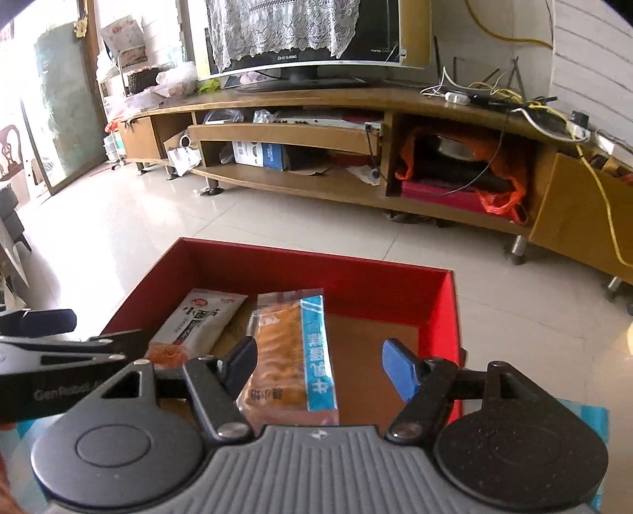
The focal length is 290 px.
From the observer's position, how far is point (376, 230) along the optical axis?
840 mm

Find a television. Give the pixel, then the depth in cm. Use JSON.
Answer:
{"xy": [300, 35], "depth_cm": 68.8}

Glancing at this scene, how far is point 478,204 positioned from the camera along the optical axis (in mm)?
632

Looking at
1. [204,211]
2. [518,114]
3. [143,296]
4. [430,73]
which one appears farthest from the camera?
[204,211]

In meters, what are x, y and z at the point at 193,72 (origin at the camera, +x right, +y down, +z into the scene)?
(-0.572, -0.917, 1.016)

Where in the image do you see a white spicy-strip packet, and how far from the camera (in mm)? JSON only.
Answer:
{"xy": [197, 328], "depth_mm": 250}

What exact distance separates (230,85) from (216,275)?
47.57 inches

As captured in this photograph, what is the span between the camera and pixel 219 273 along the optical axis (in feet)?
1.002

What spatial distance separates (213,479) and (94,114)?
2928 millimetres

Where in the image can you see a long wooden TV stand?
(356, 157)

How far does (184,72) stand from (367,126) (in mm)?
992

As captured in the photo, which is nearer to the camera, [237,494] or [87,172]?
[237,494]

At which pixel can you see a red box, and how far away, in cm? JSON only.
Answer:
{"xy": [316, 272], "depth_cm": 27.3}

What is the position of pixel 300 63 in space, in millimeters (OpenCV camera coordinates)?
(-60, -668, 757)

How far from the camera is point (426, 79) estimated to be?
784 millimetres

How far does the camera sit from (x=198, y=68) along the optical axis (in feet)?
3.025

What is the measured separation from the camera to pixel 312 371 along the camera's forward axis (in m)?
0.205

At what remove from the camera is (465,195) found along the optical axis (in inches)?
25.19

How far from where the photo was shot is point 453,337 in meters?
0.191

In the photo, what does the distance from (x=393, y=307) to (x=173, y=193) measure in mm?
1206

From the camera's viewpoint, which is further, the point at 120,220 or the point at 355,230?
the point at 120,220
